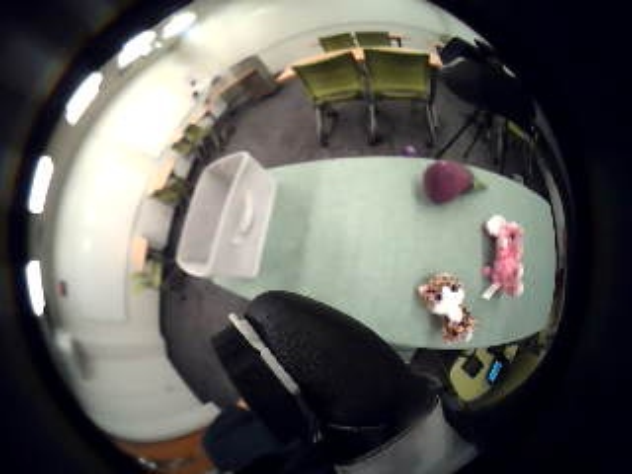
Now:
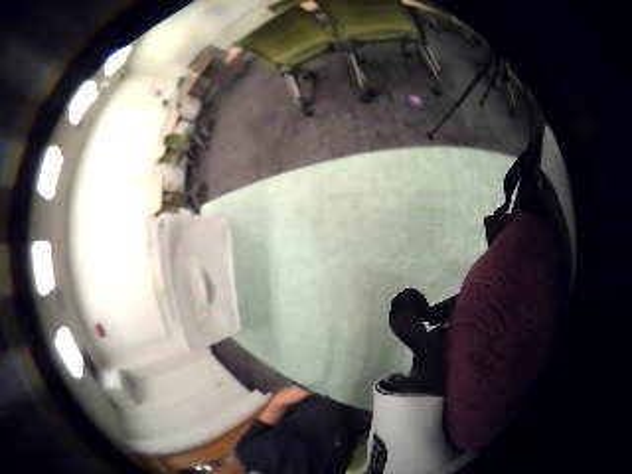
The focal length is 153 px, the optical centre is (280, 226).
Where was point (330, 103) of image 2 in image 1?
[343, 140]
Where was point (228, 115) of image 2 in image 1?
[249, 127]
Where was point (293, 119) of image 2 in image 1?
[310, 145]
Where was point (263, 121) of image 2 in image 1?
[282, 141]
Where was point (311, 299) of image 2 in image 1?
[341, 227]
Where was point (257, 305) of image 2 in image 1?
[289, 241]
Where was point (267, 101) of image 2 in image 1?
[290, 126]
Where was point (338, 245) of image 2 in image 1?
[361, 192]
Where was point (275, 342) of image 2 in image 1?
[300, 277]
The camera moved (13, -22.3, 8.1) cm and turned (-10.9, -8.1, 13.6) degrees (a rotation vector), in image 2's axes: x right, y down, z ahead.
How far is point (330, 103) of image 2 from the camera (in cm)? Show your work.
Same point in image 1: (343, 140)
Lens distortion: too large to triangulate
Estimated depth: about 83.5 cm
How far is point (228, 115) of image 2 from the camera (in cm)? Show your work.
Same point in image 1: (249, 127)
Lens distortion: too large to triangulate
Estimated depth: about 167.3 cm
